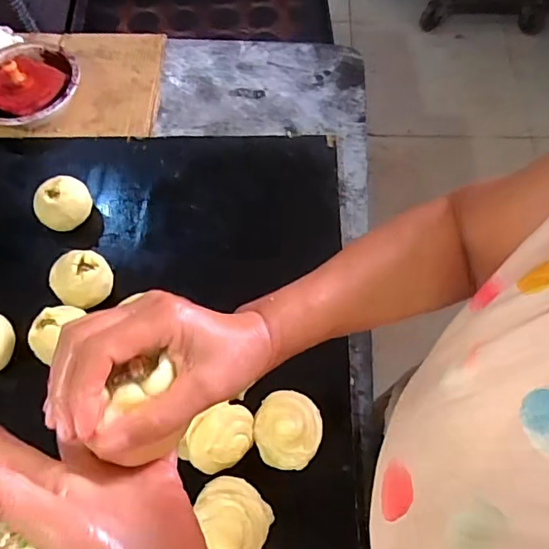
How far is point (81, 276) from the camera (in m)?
0.643
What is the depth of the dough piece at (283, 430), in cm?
59.6
